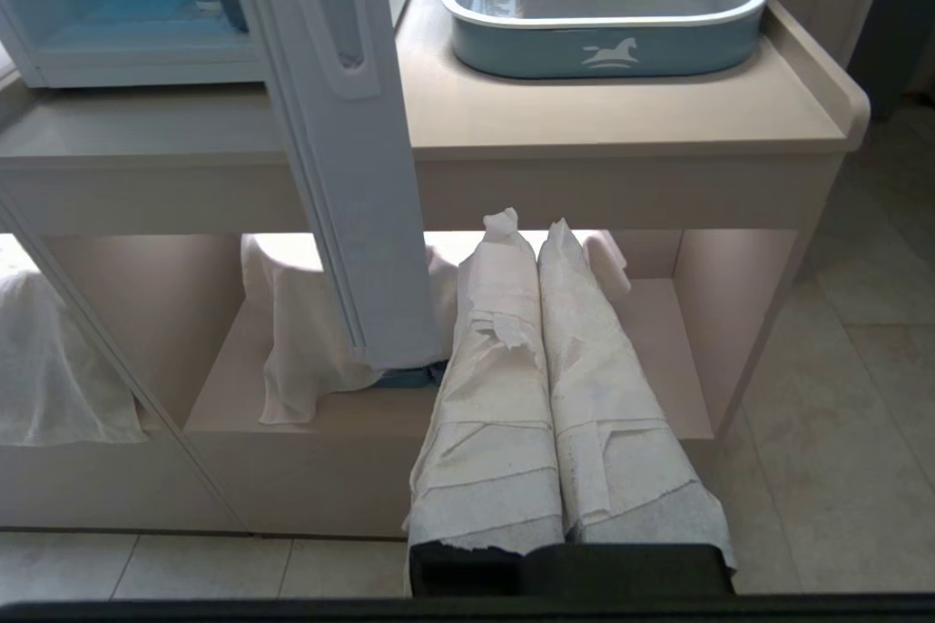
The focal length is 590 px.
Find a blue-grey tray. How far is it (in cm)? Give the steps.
Pixel: (607, 52)
Endpoints: (453, 23), (758, 23)
Apparent size = 758 − 453 = 305 px
True size ≈ 31.7 cm
Distance from the camera = focal length × true size ÷ apparent size = 590 × 31.7 ÷ 305 = 61.3 cm
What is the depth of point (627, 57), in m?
0.605
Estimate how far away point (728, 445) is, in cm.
131.6
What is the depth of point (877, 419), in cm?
135.7
